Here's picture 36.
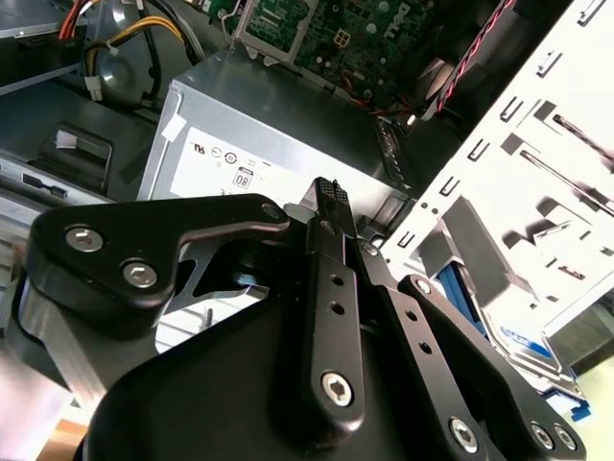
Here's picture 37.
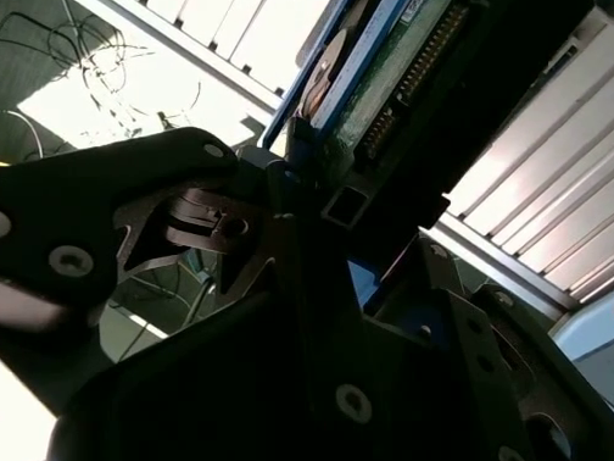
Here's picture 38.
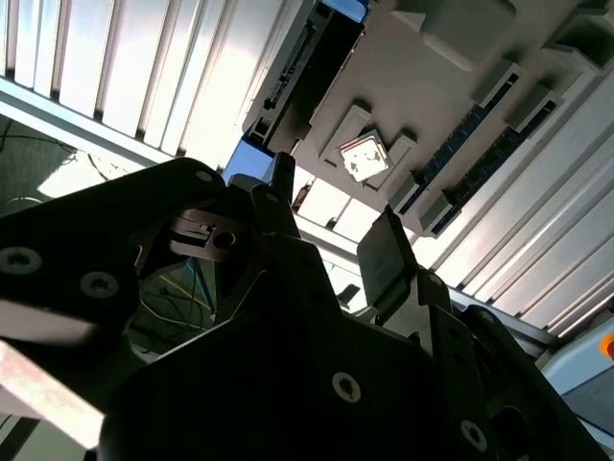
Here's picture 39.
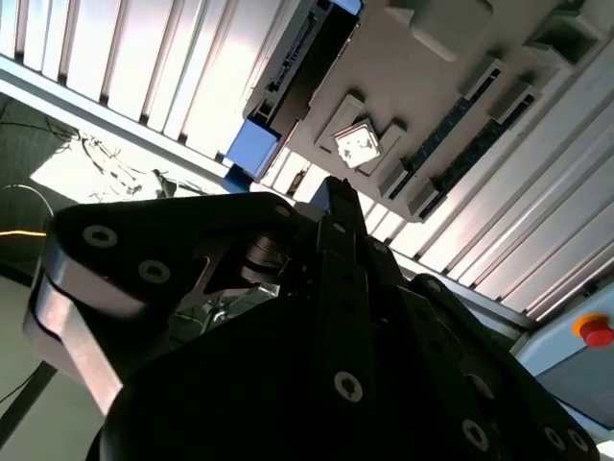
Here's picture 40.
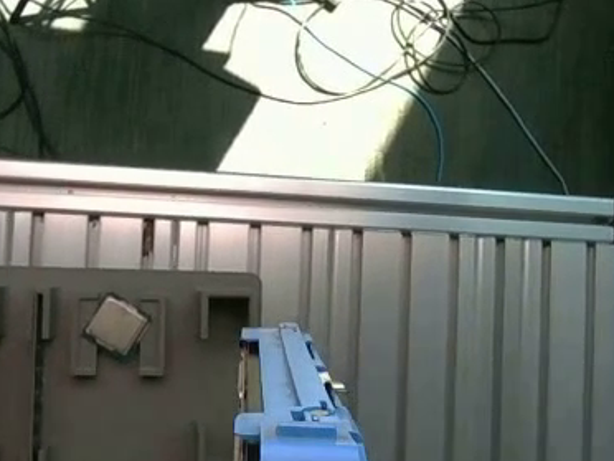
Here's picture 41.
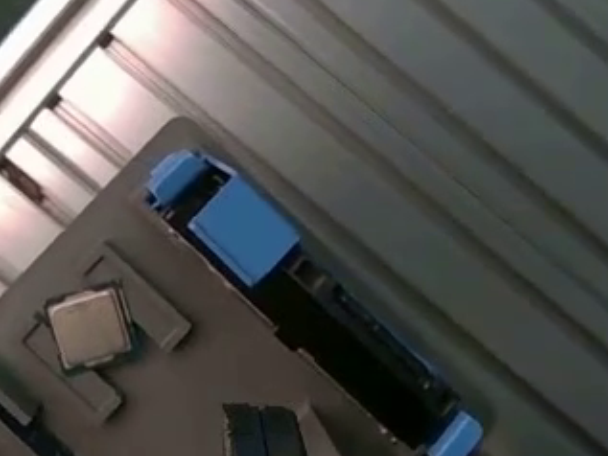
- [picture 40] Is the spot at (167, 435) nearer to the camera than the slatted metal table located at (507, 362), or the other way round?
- The spot at (167, 435), by the look of it.
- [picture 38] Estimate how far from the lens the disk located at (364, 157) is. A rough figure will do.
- It's roughly 0.32 m from the lens.
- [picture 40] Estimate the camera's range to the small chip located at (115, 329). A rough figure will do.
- Somewhere near 0.45 m.
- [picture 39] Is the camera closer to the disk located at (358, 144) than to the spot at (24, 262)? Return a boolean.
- true
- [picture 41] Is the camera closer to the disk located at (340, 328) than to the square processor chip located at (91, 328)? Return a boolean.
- true
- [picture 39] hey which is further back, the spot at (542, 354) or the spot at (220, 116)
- The spot at (542, 354), by depth.
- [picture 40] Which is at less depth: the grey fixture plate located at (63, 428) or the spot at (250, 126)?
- Closer: the grey fixture plate located at (63, 428)
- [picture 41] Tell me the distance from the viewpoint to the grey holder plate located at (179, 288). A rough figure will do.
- About 0.37 m from the camera.
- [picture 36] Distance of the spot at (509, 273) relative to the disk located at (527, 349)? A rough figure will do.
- About 0.09 m.
